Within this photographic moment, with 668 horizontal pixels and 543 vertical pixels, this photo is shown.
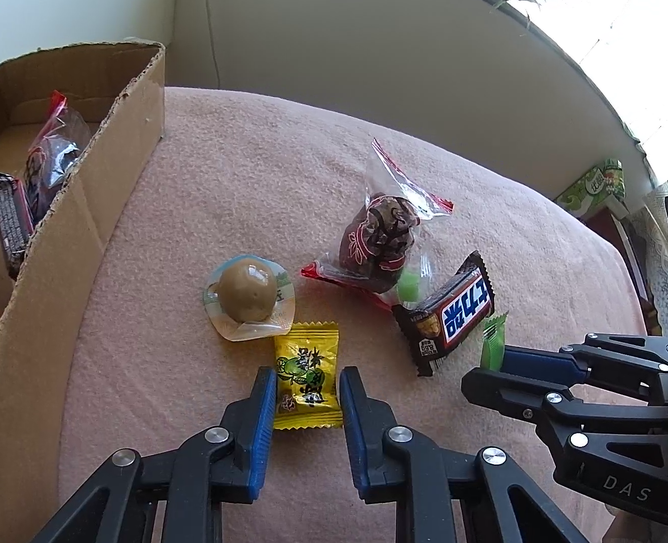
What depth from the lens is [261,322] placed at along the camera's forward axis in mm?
128

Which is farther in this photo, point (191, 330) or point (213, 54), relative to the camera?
point (213, 54)

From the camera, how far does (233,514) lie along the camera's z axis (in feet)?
0.29

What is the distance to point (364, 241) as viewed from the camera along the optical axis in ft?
0.44

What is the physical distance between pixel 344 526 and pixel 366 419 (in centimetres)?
6.8

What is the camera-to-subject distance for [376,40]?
1.534 feet

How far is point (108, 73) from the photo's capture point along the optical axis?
12.1cm

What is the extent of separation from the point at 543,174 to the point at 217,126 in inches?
36.95

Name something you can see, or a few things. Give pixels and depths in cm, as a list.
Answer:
- fuzzy pink blanket (264, 162): 17.6 cm
- crinkled yellow candy packet (308, 377): 11.6 cm
- corrugated cardboard box (77, 243): 8.5 cm

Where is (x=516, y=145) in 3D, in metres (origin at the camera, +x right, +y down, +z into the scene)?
(0.492, -0.340, 0.672)

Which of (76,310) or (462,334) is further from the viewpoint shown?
(462,334)

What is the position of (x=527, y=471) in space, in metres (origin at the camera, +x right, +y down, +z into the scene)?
(0.133, 0.127, 0.142)

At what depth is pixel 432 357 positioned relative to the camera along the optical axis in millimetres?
139

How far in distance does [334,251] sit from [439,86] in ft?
1.96

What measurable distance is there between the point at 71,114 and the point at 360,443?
19.1 cm

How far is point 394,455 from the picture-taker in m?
0.07

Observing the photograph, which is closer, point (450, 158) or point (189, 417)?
point (189, 417)

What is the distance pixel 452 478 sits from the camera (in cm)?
6.2
